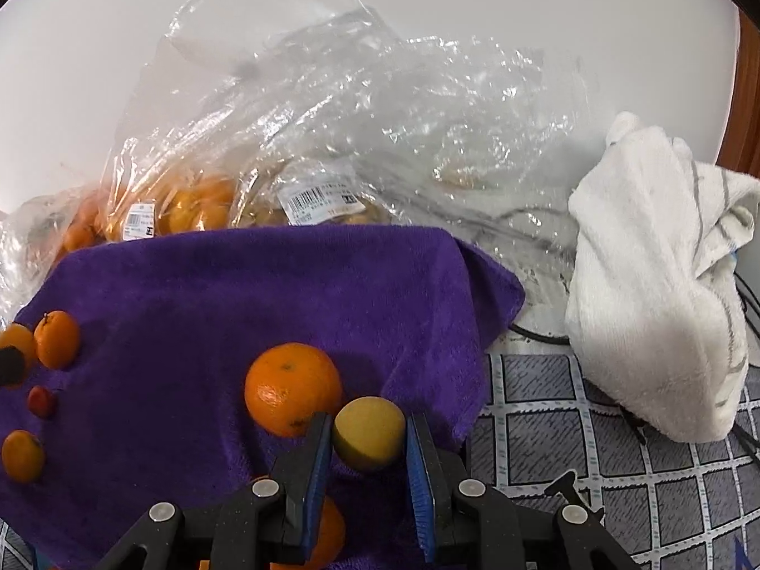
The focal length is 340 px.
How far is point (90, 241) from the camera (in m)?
0.285
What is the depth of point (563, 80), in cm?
21.0
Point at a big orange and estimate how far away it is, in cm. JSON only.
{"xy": [292, 383], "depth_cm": 13.2}
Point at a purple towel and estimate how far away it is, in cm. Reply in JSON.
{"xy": [406, 310], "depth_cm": 17.7}
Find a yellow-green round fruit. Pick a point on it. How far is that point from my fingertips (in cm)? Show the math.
Where the fingertips would meet: at (370, 431), depth: about 12.9 cm
Yellow-green round fruit: at (369, 428), depth: about 10.9 cm
Forward = object depth - fingertip depth = 10.9 - 12.9 = -2.0 cm
Right of the fingertips: about -0.1 cm
Down from the fingertips: about -0.7 cm
Straight-line distance = sqrt(forward^2 + right^2 + down^2) = sqrt((-2.0)^2 + (-0.1)^2 + (-0.7)^2) = 2.1 cm
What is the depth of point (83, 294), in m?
0.210
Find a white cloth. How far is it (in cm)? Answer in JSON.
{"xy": [654, 315], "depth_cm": 11.1}
